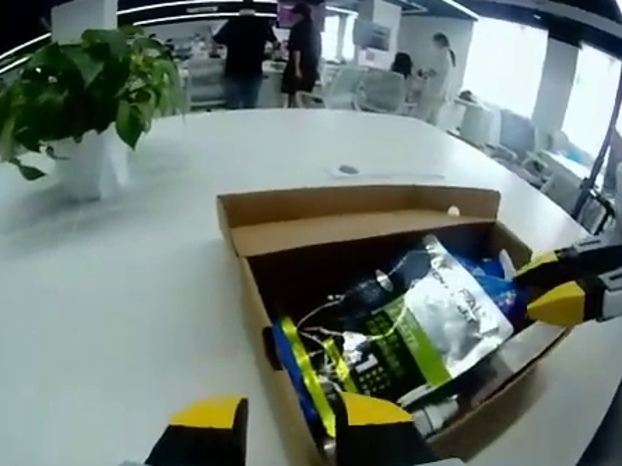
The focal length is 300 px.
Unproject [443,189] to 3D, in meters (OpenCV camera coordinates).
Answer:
(0.190, -0.065, 0.391)

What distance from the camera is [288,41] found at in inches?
95.21

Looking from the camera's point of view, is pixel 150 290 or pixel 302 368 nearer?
pixel 302 368

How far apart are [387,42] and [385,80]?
1.063 meters

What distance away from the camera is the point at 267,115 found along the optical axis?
0.927 meters

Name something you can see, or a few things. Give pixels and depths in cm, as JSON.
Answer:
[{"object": "white pot", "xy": [94, 168], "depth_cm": 38.6}, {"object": "white desk", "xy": [44, 326], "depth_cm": 20.7}]

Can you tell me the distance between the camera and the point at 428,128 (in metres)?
1.122

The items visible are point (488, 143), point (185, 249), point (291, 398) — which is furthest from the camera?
point (488, 143)

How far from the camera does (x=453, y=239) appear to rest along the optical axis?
284 mm

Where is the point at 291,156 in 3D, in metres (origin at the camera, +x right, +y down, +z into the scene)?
(-0.040, -0.165, 0.618)

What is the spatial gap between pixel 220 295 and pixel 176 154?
44.1cm

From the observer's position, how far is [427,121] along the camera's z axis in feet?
11.240

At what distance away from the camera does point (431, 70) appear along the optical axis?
3092 mm

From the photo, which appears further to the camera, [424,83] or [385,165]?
[424,83]

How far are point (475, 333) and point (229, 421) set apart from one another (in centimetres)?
19.1

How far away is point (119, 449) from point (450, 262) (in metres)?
0.313

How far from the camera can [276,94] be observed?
2.829 meters

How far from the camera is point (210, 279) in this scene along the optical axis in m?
0.300
